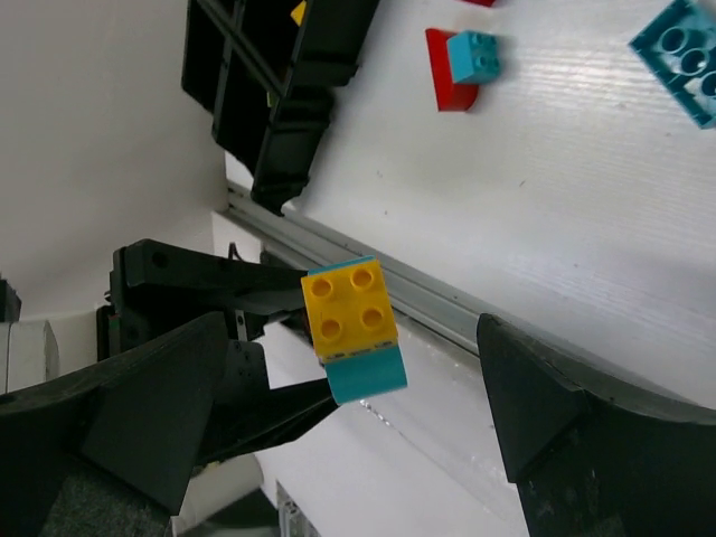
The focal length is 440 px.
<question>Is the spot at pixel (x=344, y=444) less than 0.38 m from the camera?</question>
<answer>nope</answer>
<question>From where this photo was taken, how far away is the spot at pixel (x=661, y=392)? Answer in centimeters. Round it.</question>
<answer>29 cm</answer>
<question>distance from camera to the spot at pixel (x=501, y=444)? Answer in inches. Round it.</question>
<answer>5 in</answer>
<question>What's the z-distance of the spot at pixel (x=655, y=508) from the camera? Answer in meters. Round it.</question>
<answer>0.06 m</answer>
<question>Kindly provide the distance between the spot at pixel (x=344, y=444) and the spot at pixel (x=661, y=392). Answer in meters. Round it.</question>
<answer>0.45 m</answer>
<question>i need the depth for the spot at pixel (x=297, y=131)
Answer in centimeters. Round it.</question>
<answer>48 cm</answer>
